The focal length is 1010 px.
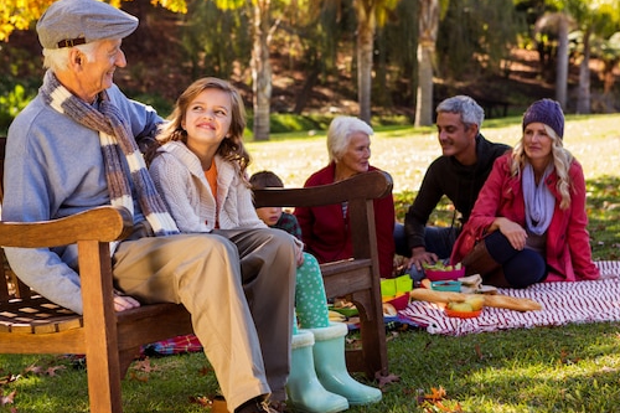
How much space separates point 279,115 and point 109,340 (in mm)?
28889

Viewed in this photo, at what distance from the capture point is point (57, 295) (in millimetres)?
3198

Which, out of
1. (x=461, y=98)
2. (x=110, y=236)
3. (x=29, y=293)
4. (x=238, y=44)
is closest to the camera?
(x=110, y=236)

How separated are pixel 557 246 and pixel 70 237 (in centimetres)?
427

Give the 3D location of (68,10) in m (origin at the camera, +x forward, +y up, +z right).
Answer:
(3.47, 0.67, -0.83)

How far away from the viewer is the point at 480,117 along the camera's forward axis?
6.79 meters

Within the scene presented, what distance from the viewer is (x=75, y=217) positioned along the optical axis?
2.93 meters

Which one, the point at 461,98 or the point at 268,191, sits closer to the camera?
the point at 268,191

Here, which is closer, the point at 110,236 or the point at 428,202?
the point at 110,236

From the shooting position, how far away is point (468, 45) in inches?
1319

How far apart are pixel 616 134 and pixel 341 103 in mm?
18890

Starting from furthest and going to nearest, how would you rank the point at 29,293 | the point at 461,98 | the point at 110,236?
1. the point at 461,98
2. the point at 29,293
3. the point at 110,236

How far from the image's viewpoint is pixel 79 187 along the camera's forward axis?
3.54 metres

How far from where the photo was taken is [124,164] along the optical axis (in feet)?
11.8

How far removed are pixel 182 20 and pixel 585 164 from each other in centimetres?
2587

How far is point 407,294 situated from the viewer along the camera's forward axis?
5.91 m

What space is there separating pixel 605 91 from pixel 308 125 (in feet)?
53.3

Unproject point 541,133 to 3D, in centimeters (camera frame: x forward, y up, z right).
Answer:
(636, 46, 145)

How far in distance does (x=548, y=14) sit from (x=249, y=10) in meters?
13.0

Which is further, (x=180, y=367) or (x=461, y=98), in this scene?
(x=461, y=98)

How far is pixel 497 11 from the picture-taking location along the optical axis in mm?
32725

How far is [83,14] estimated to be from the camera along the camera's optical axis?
11.4 feet

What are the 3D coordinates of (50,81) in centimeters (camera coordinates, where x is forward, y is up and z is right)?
(354, 44, -91)
